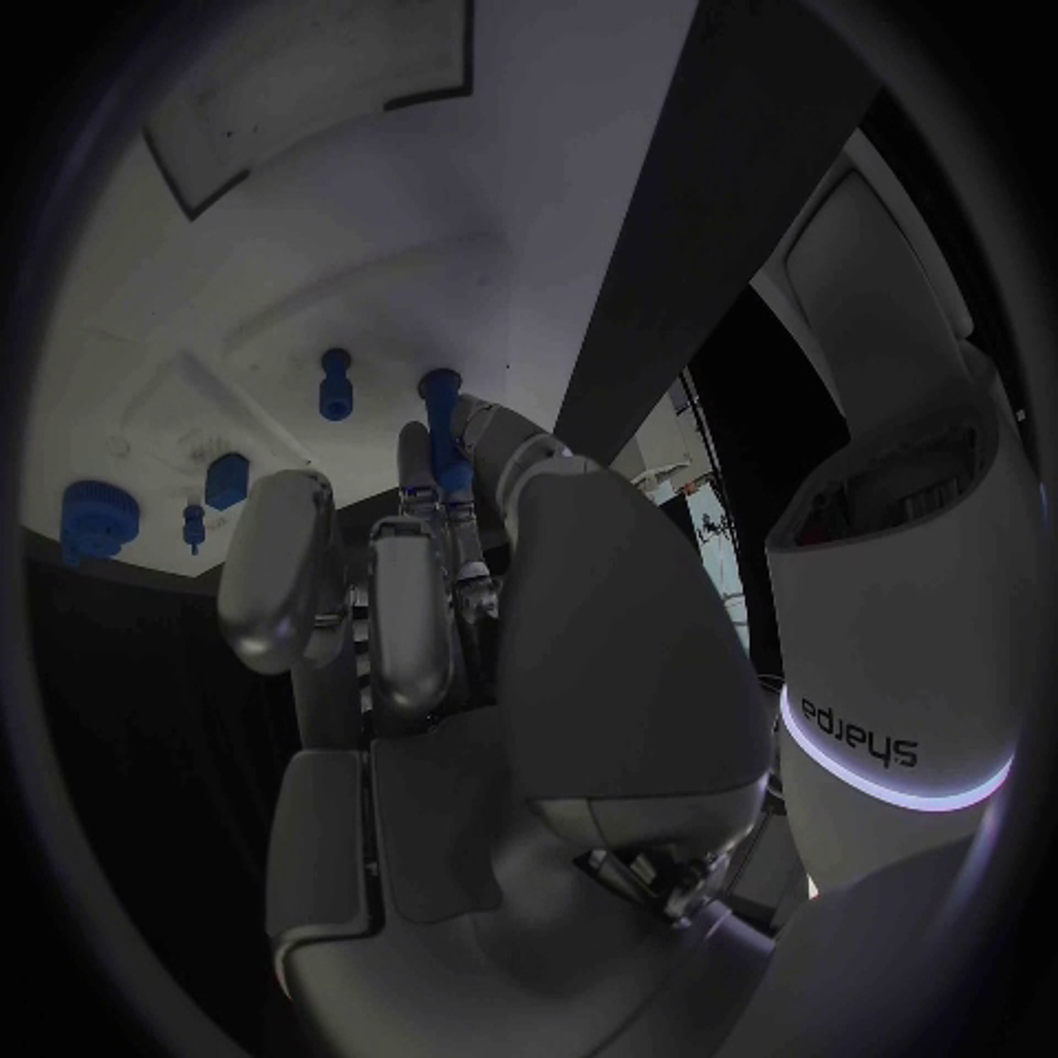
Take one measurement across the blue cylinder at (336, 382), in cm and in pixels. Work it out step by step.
Physical span ~ 2.3 cm
Edge pixels: (336, 349), (336, 419)
Span in pixels = 419 - 349 = 70 px
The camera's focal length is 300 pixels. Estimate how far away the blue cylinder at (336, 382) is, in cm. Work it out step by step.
Distance = focal length * physical span / span in pixels = 300 * 2.3 / 70 = 9.9 cm
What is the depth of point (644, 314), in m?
0.14
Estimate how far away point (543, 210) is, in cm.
8.0
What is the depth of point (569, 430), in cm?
25.7
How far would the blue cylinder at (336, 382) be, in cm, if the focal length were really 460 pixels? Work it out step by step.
Distance = focal length * physical span / span in pixels = 460 * 2.3 / 70 = 15.1 cm
